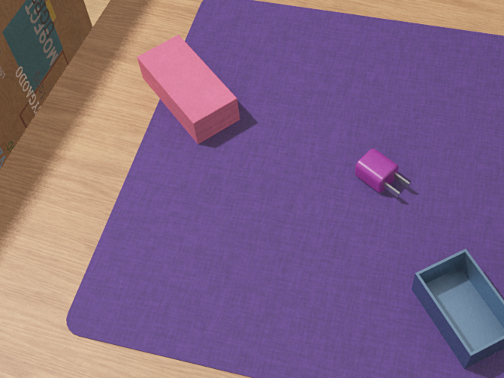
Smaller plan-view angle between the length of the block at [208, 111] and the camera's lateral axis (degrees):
55°
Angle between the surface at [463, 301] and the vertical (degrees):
90°
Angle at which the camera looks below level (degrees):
57°
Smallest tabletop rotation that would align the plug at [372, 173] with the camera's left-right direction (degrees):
45°
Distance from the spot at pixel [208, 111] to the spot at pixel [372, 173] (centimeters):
14.8 cm
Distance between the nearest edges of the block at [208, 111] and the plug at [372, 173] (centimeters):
11.7 cm
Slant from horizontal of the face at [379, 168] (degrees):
1°
